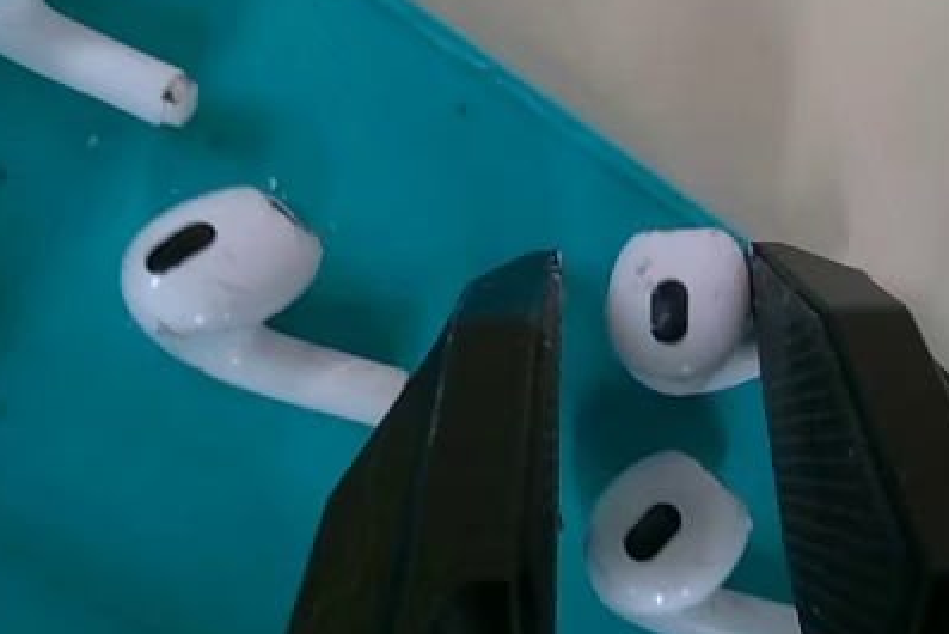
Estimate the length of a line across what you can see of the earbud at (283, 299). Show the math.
Actual size ≈ 1.6 cm
Edges: (214, 377), (321, 257)
Apparent size = √((321 - 214)² + (377 - 257)²) = 161 px
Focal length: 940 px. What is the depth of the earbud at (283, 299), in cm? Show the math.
Depth = focal length × actual size / apparent size = 940 × 1.6 / 161 = 9.3 cm
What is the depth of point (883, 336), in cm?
7.3
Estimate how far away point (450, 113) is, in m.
0.107
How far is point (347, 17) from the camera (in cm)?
10.5
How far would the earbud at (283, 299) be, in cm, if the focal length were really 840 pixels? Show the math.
Depth = focal length × actual size / apparent size = 840 × 1.6 / 161 = 8.3 cm
